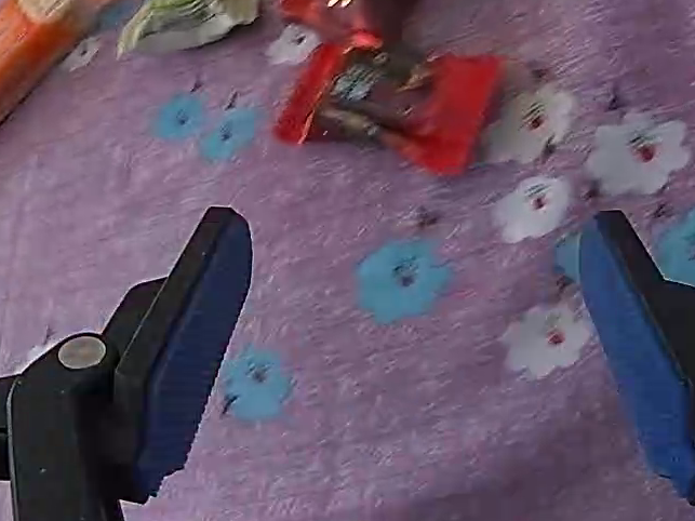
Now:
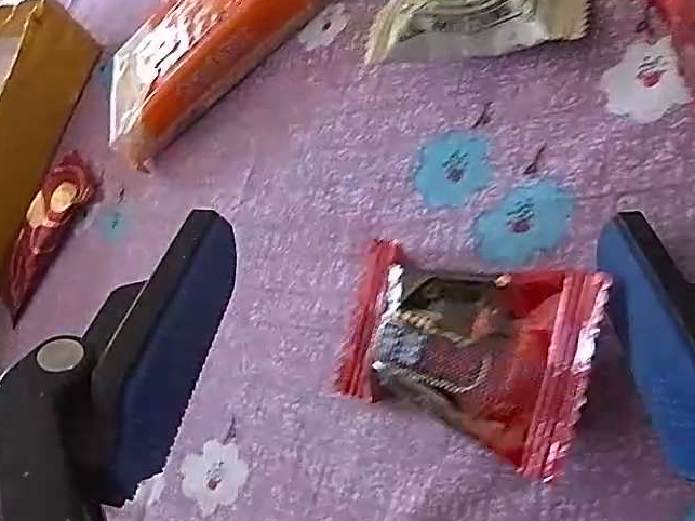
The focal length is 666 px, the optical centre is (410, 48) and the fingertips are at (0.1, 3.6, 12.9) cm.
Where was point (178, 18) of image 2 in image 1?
out of view
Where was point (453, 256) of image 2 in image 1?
[186, 166]
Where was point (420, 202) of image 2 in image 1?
[161, 142]
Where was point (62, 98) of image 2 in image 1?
out of view
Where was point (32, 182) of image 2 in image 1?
out of view
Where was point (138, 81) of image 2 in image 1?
out of view
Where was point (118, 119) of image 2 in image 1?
out of view
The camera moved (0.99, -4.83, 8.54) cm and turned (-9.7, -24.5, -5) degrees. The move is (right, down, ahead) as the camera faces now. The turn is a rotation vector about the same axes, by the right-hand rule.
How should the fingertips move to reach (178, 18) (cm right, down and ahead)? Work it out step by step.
In image 1: out of view, so can't triangulate
Depth by eye ≈ 24.8 cm
Right of the camera ≈ -9.0 cm
Down from the camera ≈ -1.2 cm
From the fingertips = (right, down, depth) − fingertips = (-9.0, -1.2, 24.8) − (0.1, 3.6, 12.9) = (-9.1, -4.8, 11.9) cm
If I closed now, would that point be between the fingertips? no
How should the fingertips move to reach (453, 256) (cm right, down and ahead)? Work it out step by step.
In image 1: (186, 166)
Lens distortion: small
Without the rotation = (186, 166) rotated by (9.7, 24.5, 5) degrees = (476, 41)
Disparity in y = 41 − 256 = -215 px
Pixels from centre = 41 − 48 = -7 px
Depth = (focal length × move down − pixels from centre × move ahead) ÷ disparity = (666 × (-4.83) − (-7) × 8.54) ÷ (-215) = (-3216.78 − (-59.78)) ÷ (-215) = -3157 ÷ (-215) = 14.7 cm
Right of the camera ≈ 1.0 cm
Down from the camera ≈ 4.8 cm
From the fingertips = (right, down, depth) − fingertips = (1.0, 4.8, 14.7) − (0.1, 3.6, 12.9) = (0.9, 1.2, 1.8) cm
If I closed now, would that point be between the fingertips? maybe
